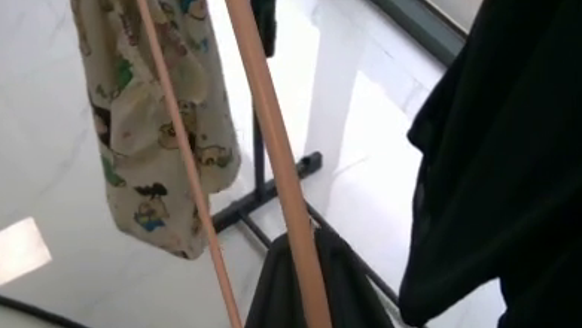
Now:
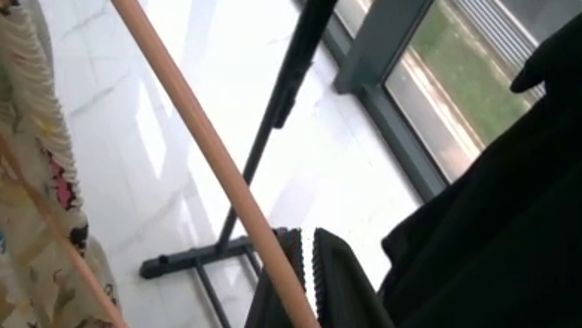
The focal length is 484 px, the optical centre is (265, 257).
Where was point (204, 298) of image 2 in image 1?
[257, 243]
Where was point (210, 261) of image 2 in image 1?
[254, 208]
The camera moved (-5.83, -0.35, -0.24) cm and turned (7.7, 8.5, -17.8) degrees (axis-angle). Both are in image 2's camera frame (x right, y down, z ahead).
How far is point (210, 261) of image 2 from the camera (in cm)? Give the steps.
In image 1: (254, 208)
Lens distortion: small
With the camera's turn undone = (254, 208) rotated by (-7.7, -8.5, 17.8) degrees = (188, 260)
Parallax in x = 188 - 210 = -22 px
Pixels from centre = 188 - 265 = -77 px
Depth = (focal length * move right - pixels from centre * move ahead) / parallax = (484 * (-5.83) - (-77) * (-0.24)) / (-22) = (-2821.72 - 18.48) / (-22) = -2840.2 / (-22) = 129.1 cm
